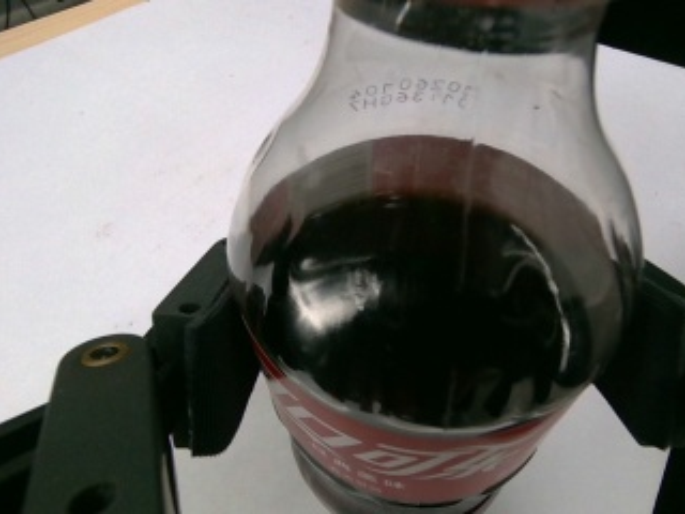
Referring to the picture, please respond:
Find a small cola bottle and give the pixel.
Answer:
(431, 266)

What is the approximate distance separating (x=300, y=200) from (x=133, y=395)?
0.036 metres

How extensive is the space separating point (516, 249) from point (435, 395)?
24mm

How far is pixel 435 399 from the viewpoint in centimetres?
6.5

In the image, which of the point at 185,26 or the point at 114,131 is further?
the point at 185,26

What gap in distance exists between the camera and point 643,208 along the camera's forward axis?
25.2 centimetres

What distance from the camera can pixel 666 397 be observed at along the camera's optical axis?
0.074 m

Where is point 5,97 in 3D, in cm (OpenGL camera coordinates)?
(-23.1, 11.0, -33.6)

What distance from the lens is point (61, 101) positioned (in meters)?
0.333

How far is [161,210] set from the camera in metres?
0.262

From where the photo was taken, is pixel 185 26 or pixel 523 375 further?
pixel 185 26

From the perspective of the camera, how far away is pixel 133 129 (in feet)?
1.018

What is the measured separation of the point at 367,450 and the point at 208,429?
0.027 meters

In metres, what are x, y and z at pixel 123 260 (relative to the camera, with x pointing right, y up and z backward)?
(-0.109, -0.002, -0.241)

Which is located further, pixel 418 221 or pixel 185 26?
pixel 185 26

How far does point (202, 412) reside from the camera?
0.258 feet

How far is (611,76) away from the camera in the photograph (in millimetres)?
344

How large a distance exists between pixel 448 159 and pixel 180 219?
0.217 meters
